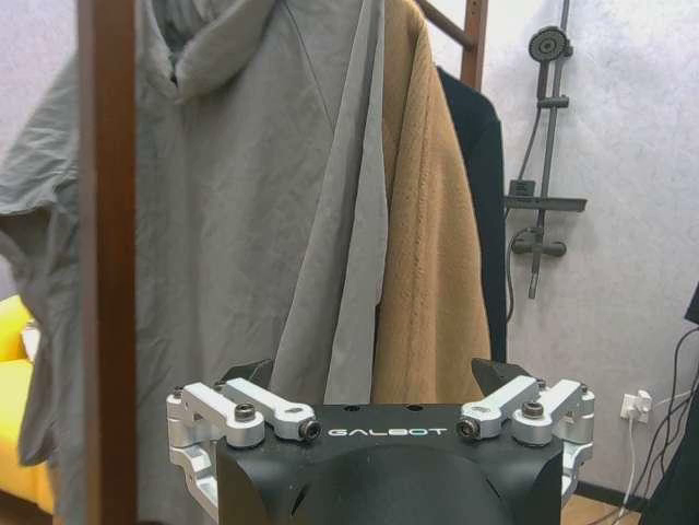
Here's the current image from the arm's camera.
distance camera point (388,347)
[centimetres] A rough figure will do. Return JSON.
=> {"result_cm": 38}
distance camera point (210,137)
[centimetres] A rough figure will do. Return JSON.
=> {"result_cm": 42}
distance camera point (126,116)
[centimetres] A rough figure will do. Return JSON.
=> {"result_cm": 39}
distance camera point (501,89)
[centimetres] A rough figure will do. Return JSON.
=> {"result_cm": 169}
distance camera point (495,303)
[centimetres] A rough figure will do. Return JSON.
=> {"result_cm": 63}
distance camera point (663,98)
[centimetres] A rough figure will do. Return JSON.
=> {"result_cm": 148}
